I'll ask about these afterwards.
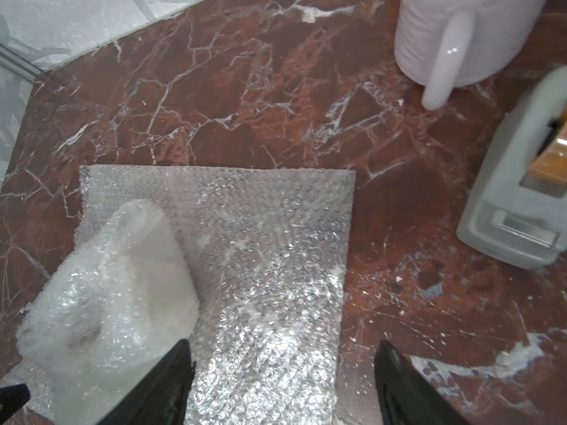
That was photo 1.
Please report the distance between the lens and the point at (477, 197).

17.8 cm

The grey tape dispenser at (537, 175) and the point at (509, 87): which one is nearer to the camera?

the grey tape dispenser at (537, 175)

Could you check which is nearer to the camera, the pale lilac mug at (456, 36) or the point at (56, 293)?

the pale lilac mug at (456, 36)

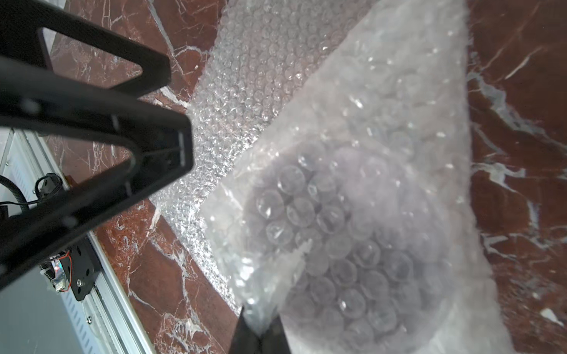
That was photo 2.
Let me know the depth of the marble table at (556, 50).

15.1 cm

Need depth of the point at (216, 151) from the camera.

24.9 cm

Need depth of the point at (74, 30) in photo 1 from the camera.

49.1 cm

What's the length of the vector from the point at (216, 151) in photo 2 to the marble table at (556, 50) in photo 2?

23.5 cm

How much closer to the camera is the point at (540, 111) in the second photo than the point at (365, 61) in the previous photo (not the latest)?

10.6 cm

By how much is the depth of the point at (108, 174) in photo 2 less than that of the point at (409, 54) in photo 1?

15.1 cm

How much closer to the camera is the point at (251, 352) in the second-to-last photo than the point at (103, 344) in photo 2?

9.8 cm

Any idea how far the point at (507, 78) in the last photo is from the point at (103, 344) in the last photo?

48.1 cm

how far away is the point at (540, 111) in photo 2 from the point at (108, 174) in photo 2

20.7 cm

